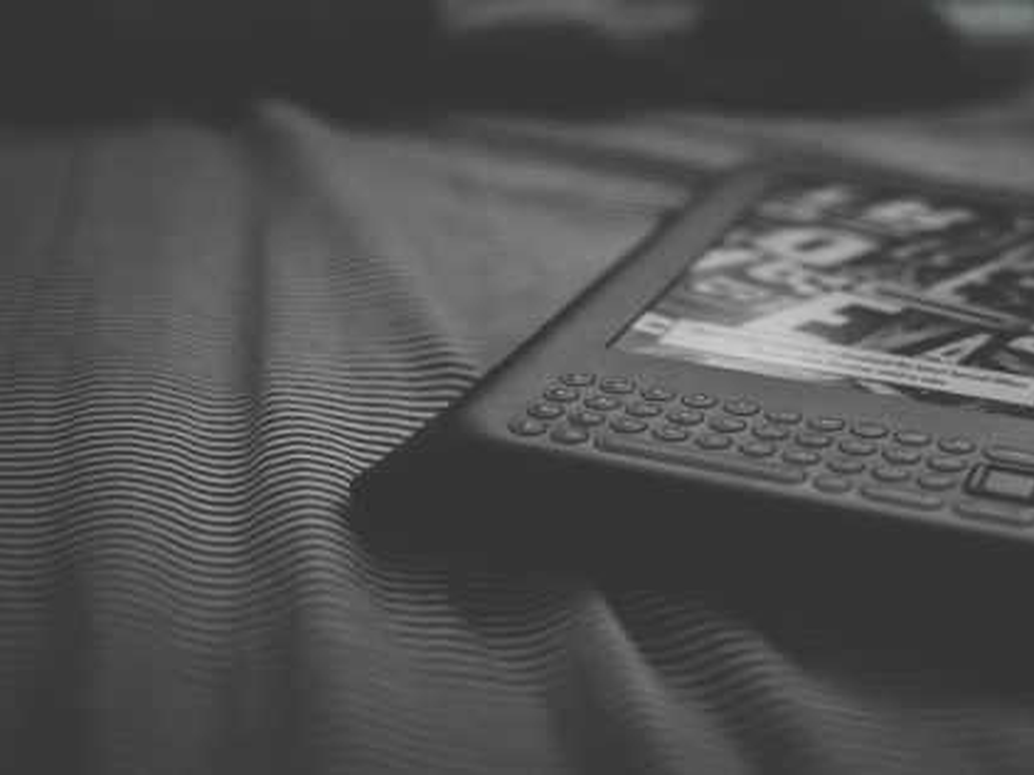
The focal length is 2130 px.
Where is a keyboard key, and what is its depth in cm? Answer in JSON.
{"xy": [702, 461], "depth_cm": 36.3}
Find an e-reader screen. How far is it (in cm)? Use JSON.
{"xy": [907, 296], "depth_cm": 43.6}
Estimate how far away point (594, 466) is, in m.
0.364
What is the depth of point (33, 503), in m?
0.379
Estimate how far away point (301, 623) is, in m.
0.353
